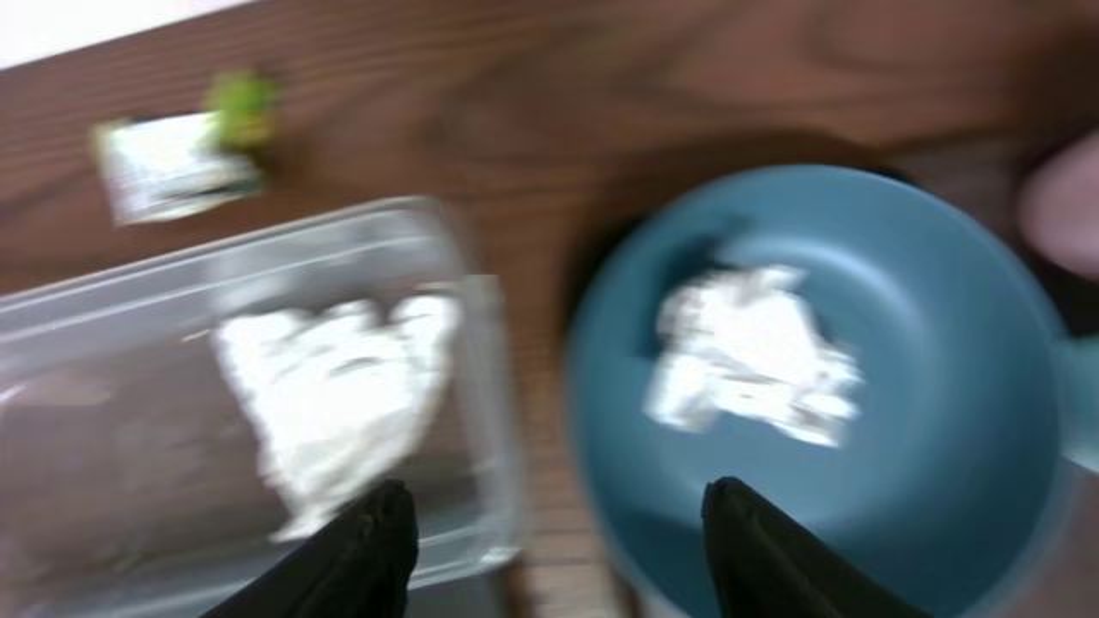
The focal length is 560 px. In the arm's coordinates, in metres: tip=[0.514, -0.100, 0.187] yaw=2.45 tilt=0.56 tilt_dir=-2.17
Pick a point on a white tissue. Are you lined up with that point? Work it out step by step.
White tissue: pixel (749, 366)
Spot straight below the gripper: (571, 423)
Offset right in the image: about 0.078 m
Offset up in the image: about 0.024 m
Image right, in the arm's axes = (cos(yaw), sin(yaw)) = (cos(2.45), sin(2.45)) = (-0.770, 0.638)
Image up, in the arm's axes = (-sin(yaw), cos(yaw)) = (-0.638, -0.770)
Move = offset right * image right + offset up * image up = 0.078 * (-0.770, 0.638) + 0.024 * (-0.638, -0.770) = (-0.075, 0.031) m
Target = tip + move = (0.514, -0.100) + (-0.075, 0.031) = (0.439, -0.069) m
Distance to move = sqrt((-0.075)^2 + 0.031^2) = 0.081 m
Lined up (within 0.02 m)? 0.081 >= 0.02, so no
